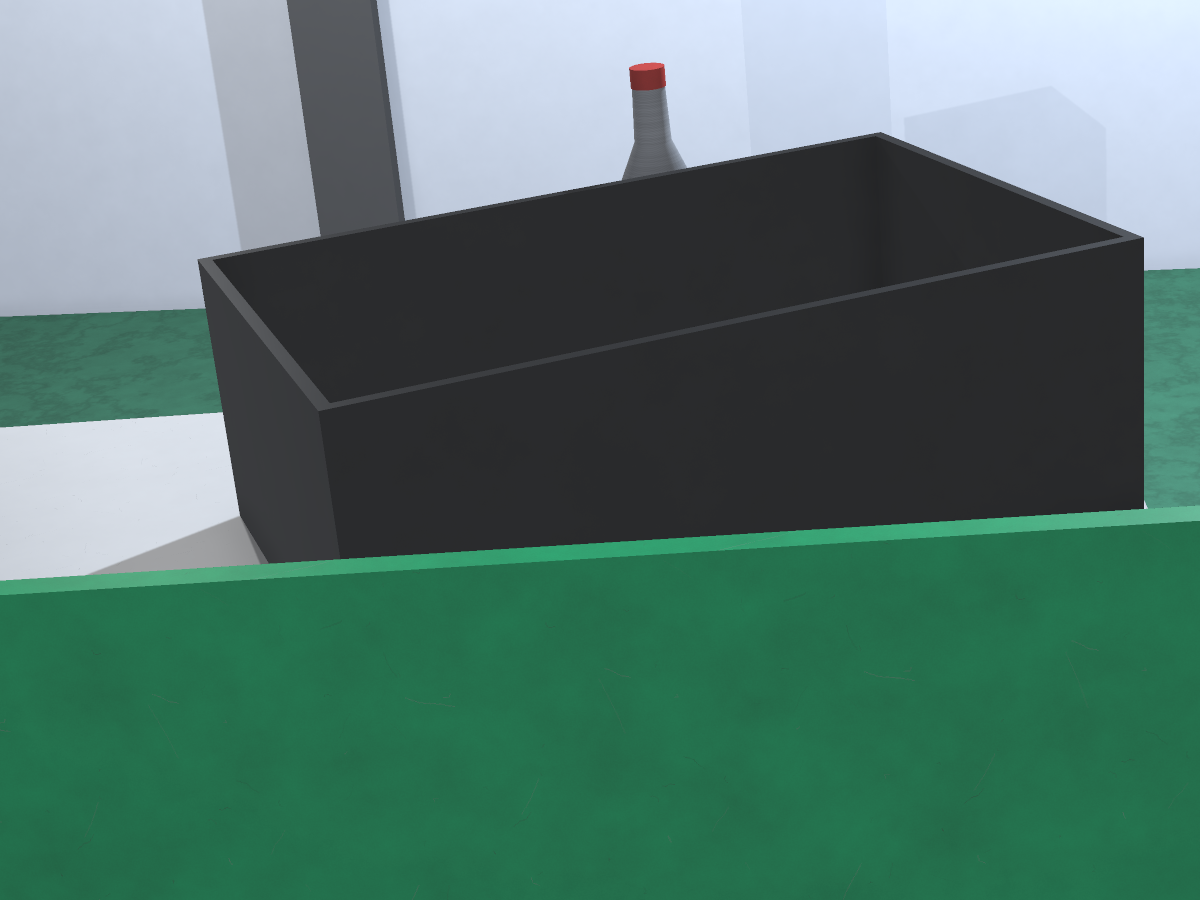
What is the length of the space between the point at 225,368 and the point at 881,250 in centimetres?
59.2

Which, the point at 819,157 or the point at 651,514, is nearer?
the point at 651,514

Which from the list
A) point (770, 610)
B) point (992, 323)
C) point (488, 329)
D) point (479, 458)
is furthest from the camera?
point (488, 329)

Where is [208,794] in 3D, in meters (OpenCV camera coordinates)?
(-0.225, 0.198, 1.260)

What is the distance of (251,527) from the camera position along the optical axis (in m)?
1.753

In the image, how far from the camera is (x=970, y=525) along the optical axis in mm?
1187

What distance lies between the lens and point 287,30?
4184 mm

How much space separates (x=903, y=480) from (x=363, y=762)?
1.575ft

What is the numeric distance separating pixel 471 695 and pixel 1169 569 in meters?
0.388

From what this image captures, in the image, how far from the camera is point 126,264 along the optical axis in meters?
4.421

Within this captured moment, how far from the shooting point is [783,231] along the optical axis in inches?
74.20

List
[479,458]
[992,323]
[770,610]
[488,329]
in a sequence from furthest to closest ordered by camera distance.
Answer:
[488,329] > [992,323] > [479,458] > [770,610]

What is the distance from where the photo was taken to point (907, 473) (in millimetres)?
1538

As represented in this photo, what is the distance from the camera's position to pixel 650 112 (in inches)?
72.81

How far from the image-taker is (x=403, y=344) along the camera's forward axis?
179.4 cm

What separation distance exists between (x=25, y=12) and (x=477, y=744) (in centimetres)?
334.8

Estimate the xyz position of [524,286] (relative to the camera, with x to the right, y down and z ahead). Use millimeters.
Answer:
(-63, -135, 1816)

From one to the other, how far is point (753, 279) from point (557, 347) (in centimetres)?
18.4

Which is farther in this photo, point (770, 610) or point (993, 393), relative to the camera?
point (993, 393)

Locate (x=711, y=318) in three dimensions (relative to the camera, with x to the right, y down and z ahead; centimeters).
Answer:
(9.6, -11.3, 188.7)

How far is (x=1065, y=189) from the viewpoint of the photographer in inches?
160.10

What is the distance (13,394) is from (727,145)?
1405 millimetres
